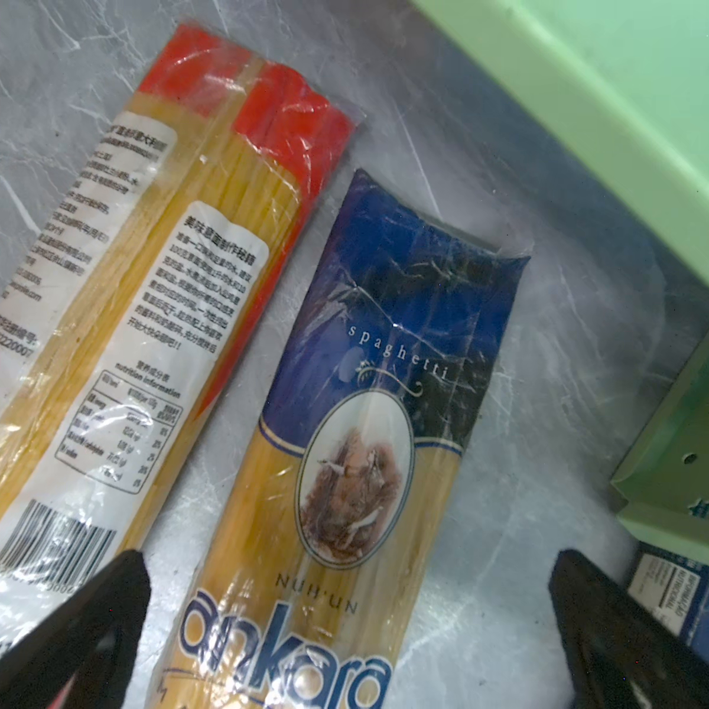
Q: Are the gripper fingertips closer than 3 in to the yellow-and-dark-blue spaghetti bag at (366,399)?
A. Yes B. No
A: A. Yes
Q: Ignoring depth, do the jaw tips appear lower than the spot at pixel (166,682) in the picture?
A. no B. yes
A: A. no
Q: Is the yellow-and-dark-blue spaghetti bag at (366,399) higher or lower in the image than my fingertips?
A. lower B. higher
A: B. higher
